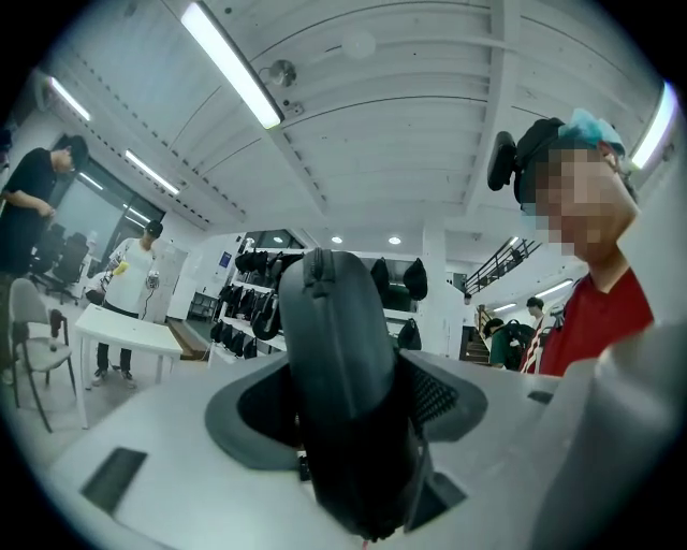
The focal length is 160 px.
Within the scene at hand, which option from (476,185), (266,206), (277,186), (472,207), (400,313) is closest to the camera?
(400,313)

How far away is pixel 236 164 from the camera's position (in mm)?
1728

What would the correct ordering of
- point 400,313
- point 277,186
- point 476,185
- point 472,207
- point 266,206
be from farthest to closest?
point 266,206 > point 277,186 > point 472,207 > point 476,185 > point 400,313

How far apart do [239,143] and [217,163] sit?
0.662 metres

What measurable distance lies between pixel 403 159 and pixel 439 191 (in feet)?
2.011

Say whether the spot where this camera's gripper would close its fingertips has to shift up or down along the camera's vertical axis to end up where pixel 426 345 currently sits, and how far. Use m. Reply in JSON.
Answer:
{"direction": "down", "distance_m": 0.569}

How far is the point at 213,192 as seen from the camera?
2.253 meters

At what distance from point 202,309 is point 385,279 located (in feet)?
16.250

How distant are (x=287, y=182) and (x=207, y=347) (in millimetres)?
3063

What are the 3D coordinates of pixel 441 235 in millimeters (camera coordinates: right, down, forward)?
(1040, -415, 1624)

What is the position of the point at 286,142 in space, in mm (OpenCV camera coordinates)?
(-640, -1367, 1360)

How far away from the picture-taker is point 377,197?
2007 mm

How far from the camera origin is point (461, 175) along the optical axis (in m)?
1.364

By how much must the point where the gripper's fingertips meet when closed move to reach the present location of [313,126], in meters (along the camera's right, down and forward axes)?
(-0.327, -1.456, 1.105)

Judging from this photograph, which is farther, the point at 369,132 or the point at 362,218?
the point at 362,218

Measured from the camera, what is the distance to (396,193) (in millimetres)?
1873

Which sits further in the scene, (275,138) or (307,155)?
(307,155)

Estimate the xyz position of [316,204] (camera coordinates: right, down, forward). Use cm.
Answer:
(-42.1, -92.4, 206.3)

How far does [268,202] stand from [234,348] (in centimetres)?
231.2

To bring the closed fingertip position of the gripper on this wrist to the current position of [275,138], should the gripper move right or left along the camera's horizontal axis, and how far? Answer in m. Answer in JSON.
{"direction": "left", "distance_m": 0.706}

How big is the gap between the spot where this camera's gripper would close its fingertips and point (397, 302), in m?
1.167

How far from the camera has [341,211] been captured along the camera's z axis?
2.275m

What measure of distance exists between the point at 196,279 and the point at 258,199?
290.3 centimetres

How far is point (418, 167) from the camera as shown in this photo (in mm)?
1443

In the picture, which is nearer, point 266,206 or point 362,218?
point 362,218

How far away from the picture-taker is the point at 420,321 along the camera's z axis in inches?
38.85

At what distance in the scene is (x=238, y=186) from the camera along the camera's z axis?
216.0 cm
